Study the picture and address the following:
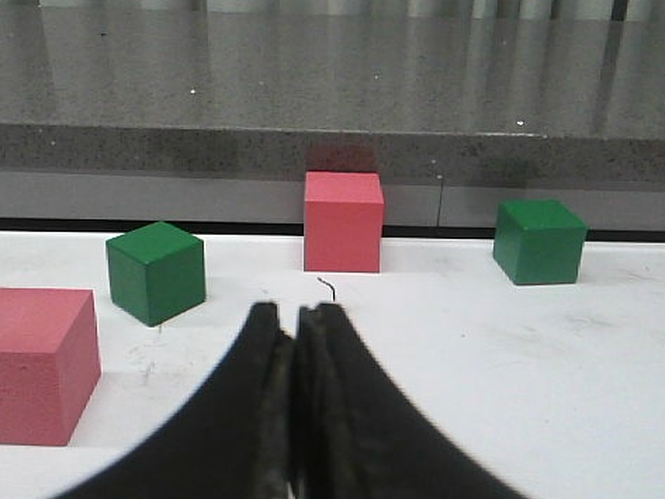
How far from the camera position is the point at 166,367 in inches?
16.79

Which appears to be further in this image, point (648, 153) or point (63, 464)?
point (648, 153)

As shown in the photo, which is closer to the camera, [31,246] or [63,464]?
[63,464]

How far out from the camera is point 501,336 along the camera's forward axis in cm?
47.2

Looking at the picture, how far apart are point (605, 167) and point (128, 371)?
0.401 metres

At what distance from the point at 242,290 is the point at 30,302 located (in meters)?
0.167

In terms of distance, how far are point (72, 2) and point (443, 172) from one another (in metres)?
0.814

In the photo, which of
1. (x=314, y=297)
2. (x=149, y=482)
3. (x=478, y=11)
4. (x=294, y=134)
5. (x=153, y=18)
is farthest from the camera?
(x=478, y=11)

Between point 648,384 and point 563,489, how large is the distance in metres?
0.117

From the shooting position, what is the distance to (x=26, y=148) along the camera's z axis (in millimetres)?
553

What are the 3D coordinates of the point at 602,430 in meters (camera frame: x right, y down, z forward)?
(0.147, 0.098, 0.396)

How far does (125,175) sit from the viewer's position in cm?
57.2

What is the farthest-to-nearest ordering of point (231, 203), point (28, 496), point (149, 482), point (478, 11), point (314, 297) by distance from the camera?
point (478, 11) > point (231, 203) > point (314, 297) > point (28, 496) > point (149, 482)

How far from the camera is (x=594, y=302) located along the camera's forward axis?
51.5 centimetres

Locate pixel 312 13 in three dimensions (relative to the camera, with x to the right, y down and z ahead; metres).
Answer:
(-0.033, -0.398, 1.138)

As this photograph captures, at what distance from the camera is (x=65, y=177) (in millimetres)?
575

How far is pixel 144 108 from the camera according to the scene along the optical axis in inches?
23.14

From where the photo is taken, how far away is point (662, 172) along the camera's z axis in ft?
1.875

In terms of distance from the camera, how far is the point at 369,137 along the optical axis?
0.553 metres

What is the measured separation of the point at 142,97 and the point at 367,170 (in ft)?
0.730

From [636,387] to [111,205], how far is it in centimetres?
42.1

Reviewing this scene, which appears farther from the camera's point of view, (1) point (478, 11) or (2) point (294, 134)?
(1) point (478, 11)

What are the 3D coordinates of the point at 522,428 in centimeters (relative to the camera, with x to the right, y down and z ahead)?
(10.4, 9.7, 39.4)
